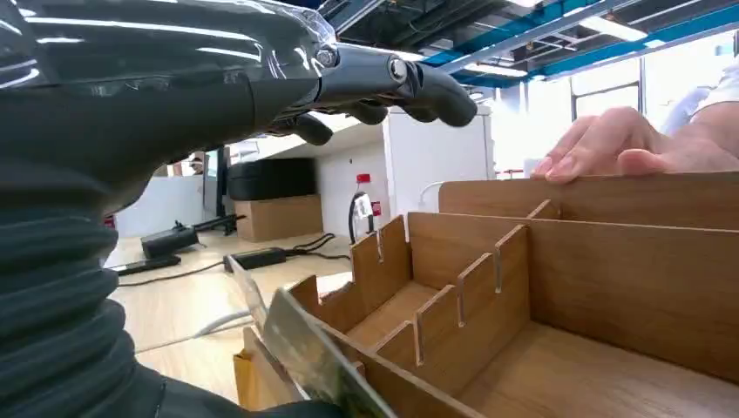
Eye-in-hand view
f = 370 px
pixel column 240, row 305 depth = 18.5 inches
